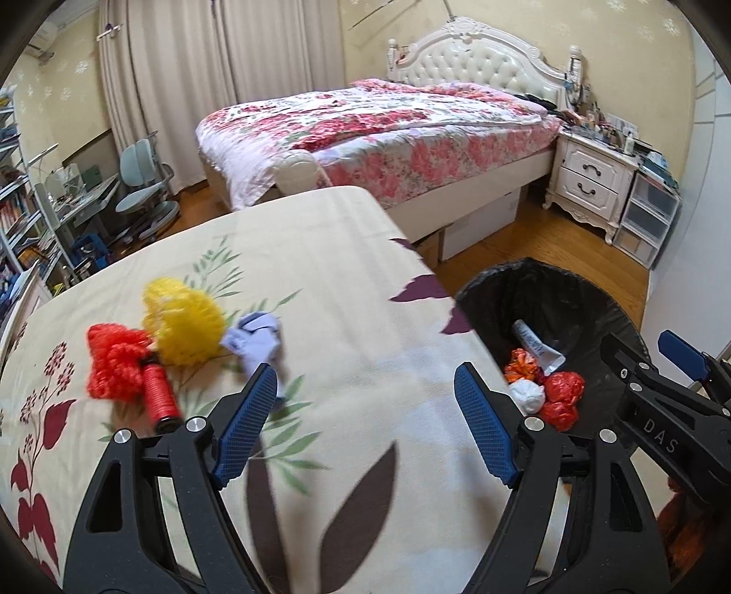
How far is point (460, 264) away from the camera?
3.888 ft

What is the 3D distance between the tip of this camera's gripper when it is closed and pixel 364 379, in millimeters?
33

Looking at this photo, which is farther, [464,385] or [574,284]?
[574,284]

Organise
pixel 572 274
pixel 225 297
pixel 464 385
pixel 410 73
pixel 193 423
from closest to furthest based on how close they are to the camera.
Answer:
1. pixel 193 423
2. pixel 464 385
3. pixel 225 297
4. pixel 572 274
5. pixel 410 73

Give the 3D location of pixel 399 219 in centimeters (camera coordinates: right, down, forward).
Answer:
(9.6, -22.2, 80.5)

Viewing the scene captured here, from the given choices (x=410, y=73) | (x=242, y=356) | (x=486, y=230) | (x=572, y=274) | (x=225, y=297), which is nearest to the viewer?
(x=242, y=356)

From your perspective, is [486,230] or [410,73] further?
[410,73]

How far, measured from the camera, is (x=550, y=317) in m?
0.333

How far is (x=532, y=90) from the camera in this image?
1336mm

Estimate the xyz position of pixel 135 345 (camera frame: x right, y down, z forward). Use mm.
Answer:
(-153, 33, 139)

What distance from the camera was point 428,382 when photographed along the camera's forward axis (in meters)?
0.157

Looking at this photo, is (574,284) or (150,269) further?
(574,284)

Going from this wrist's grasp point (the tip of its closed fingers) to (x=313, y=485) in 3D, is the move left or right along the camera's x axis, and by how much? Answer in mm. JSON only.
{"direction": "left", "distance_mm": 26}

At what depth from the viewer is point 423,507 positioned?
10.6 cm

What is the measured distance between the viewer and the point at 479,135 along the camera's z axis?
2.626 feet

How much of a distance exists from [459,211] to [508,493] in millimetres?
1002

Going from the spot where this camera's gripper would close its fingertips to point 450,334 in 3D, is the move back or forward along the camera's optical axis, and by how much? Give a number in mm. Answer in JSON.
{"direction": "forward", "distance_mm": 50}

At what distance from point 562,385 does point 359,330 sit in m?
0.251

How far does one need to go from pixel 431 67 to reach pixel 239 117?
67.93 inches

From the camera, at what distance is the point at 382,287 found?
0.214 meters

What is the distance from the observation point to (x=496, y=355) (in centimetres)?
32.6

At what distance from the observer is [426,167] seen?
2.447ft

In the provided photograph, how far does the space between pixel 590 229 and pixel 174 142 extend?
3.400 metres

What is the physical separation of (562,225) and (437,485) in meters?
1.795

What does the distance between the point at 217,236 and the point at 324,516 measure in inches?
11.81

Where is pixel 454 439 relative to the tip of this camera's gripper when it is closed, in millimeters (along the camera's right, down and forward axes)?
(47, 42, 1)

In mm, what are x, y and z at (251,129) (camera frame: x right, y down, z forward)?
(-428, -615, 851)
